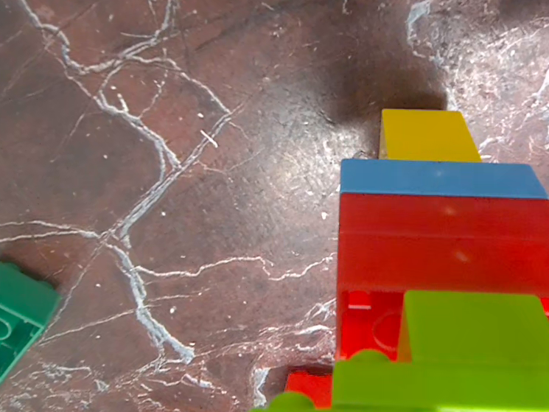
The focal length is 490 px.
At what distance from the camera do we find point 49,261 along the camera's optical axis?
0.245m

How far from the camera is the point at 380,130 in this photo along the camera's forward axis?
191 mm

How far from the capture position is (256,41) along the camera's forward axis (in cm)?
18.7

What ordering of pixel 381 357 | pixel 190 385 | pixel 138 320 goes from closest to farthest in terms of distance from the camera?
pixel 381 357, pixel 138 320, pixel 190 385

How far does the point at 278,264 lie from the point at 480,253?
0.130m

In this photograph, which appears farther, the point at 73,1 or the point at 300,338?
the point at 300,338

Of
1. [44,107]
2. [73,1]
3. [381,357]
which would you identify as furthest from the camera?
[44,107]

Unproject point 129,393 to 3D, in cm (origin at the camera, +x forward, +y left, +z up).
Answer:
(29.2, 7.6, -9.4)

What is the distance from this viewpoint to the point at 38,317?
0.234 m

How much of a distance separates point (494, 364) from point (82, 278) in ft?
0.662

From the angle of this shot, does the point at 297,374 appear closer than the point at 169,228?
No

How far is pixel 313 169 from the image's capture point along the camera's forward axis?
0.215m

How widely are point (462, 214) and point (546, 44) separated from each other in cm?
9.5

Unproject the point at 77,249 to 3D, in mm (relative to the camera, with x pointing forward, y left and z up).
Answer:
(241, 88, -17)

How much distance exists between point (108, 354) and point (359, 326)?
0.188 metres

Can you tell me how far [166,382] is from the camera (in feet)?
0.938

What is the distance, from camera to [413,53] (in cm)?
18.6

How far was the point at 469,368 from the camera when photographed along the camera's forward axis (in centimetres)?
9.8

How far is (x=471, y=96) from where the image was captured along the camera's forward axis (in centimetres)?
19.4

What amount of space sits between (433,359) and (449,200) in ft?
0.174

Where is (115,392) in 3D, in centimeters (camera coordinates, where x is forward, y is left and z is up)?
(29.1, 8.4, -9.3)

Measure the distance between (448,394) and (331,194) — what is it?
13.3 centimetres

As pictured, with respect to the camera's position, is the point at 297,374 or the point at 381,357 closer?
the point at 381,357
